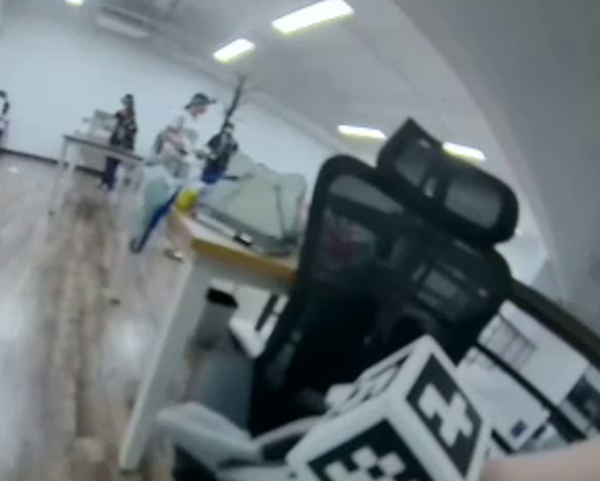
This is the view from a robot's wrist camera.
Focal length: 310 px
1. is the spot at pixel (144,276) nearer to camera compared to the spot at pixel (368,118)
a. Yes b. No
a.
2. is the spot at pixel (241,387) nearer to camera compared to the spot at pixel (268,204)
a. Yes b. No
a.
3. is the spot at pixel (50,336) nearer to camera compared to the spot at pixel (393,91)
a. No b. Yes
b.
4. Distance of the spot at pixel (181,442) from the lens?
a. 0.216m b. 0.472m c. 1.034m
a.
